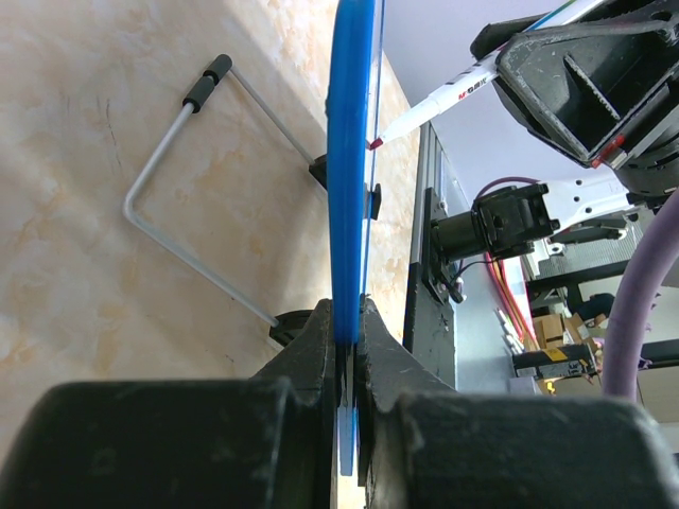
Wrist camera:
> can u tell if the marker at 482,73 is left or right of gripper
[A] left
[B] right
[B] right
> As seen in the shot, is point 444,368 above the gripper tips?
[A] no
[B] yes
[A] no
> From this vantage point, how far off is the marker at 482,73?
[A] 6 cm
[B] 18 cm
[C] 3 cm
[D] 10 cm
[B] 18 cm
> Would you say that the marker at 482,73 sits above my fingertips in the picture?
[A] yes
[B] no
[A] yes
